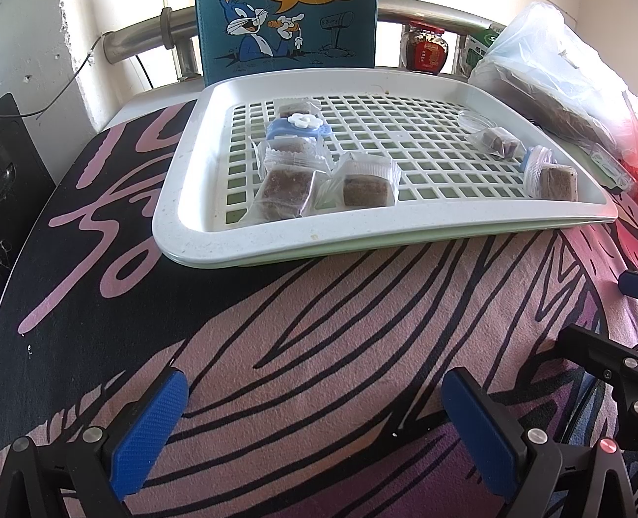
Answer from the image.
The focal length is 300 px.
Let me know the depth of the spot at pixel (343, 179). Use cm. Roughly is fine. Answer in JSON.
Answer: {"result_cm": 14}
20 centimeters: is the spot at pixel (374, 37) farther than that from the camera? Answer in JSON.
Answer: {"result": true}
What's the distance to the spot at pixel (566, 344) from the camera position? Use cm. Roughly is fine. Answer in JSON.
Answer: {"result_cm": 11}
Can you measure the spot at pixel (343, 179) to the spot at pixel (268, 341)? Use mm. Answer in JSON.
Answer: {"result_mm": 82}
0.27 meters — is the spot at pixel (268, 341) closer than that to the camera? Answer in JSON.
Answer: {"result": true}
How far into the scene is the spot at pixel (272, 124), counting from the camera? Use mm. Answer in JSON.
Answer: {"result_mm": 183}
